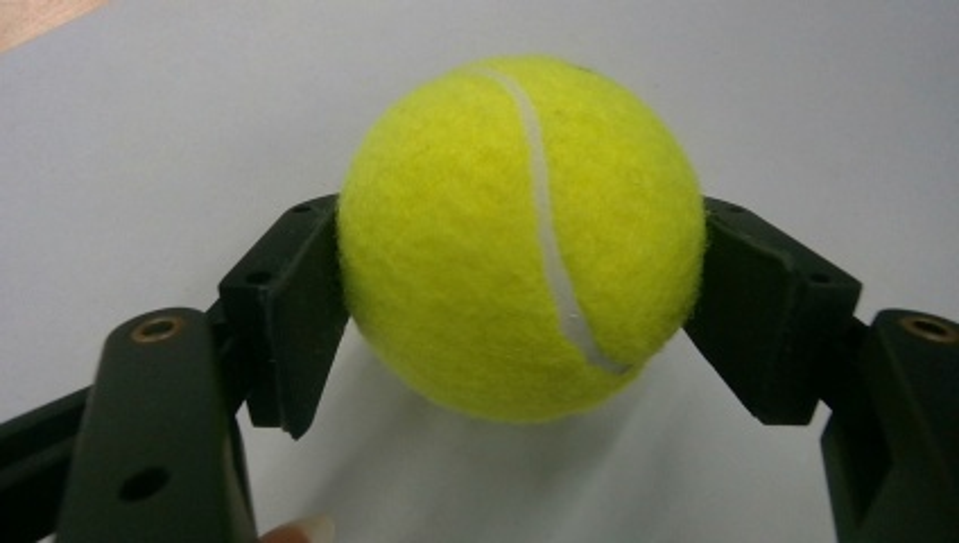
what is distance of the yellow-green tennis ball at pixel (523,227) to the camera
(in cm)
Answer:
Around 5.8 cm.
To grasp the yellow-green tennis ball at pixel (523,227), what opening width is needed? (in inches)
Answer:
I'd say 2.0 in.
